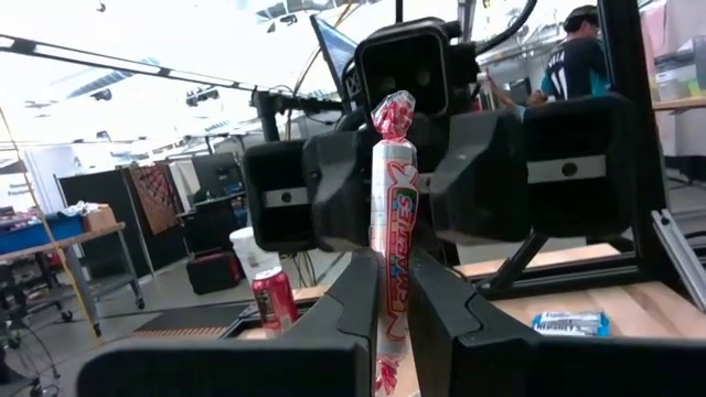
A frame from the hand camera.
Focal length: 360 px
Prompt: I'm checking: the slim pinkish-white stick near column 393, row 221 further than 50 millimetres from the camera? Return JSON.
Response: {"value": true}

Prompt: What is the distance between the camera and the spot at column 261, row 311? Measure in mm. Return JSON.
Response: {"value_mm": 629}

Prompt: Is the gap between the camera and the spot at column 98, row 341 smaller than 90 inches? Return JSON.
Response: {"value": false}

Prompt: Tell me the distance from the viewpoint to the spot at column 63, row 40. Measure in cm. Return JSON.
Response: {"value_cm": 374.6}

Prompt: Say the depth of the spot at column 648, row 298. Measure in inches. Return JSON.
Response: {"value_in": 19.0}

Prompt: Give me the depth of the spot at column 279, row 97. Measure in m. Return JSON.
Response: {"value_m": 1.103}

